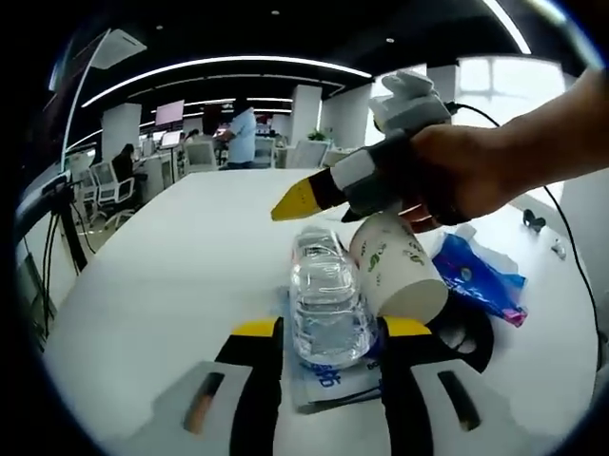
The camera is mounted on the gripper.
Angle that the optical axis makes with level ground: 25°
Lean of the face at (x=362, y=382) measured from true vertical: 87°
